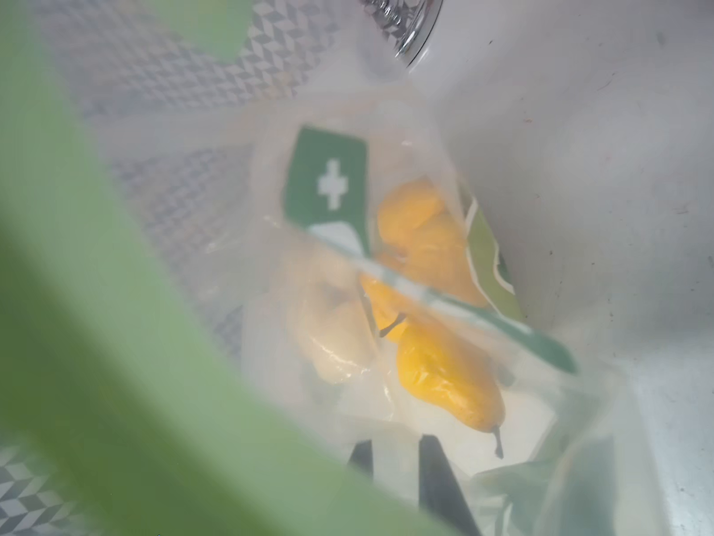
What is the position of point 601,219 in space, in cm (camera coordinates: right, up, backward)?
(16.5, 3.1, -19.5)

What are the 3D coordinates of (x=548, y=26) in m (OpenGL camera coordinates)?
(0.153, 0.179, -0.237)

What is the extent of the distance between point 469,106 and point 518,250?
14.0 centimetres

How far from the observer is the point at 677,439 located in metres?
0.154

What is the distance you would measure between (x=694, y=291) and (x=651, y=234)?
3.7 centimetres

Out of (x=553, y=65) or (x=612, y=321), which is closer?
(x=612, y=321)

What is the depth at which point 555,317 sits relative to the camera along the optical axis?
8.19 inches

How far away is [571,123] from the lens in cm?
21.7

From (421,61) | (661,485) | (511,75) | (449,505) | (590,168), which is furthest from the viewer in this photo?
(421,61)

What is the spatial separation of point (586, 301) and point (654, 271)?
1.54 inches

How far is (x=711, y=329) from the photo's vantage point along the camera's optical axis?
0.151 metres

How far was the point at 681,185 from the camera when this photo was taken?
0.168 metres

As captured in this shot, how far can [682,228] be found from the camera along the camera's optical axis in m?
0.165

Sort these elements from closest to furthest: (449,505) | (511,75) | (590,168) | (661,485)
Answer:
(449,505), (661,485), (590,168), (511,75)

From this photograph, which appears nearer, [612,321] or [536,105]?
[612,321]

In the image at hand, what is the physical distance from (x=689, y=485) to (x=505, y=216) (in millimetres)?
186

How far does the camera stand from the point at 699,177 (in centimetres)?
16.3

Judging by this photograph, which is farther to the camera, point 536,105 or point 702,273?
point 536,105

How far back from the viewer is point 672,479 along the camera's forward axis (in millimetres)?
153

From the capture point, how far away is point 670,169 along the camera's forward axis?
17.3cm

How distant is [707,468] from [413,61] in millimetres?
402

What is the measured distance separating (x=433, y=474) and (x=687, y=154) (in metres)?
0.231

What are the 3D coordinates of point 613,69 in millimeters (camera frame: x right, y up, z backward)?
(177, 127, -201)
